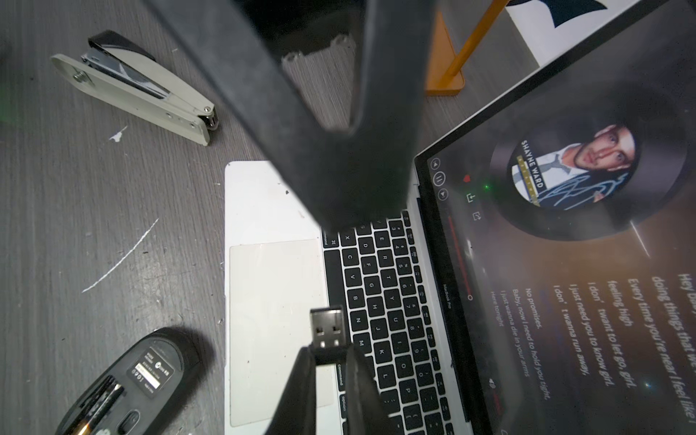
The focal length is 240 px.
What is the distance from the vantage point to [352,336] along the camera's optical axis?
230 mm

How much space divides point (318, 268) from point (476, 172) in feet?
0.570

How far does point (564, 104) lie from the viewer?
0.175 metres

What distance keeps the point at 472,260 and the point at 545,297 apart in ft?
0.192

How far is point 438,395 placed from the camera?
23.1 cm

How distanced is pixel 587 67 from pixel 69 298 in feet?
1.391

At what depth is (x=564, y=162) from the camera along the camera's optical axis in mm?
175

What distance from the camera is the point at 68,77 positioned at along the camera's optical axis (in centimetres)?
24.5

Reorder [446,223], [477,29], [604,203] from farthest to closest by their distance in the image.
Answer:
[477,29] > [446,223] > [604,203]

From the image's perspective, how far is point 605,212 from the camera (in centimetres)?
15.7

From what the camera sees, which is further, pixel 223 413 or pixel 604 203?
pixel 223 413

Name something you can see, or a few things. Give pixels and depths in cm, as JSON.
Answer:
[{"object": "wireless mouse receiver", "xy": [328, 331], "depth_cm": 8.8}, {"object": "laptop", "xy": [264, 203], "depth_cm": 24.9}]

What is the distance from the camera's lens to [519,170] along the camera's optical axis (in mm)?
199

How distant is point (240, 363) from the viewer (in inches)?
8.16

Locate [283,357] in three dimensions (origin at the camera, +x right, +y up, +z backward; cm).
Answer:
(-4.5, -11.4, -21.5)

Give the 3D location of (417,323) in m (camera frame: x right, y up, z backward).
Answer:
(0.082, -0.097, -0.244)

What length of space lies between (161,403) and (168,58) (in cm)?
32.1

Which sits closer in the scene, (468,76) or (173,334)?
(173,334)
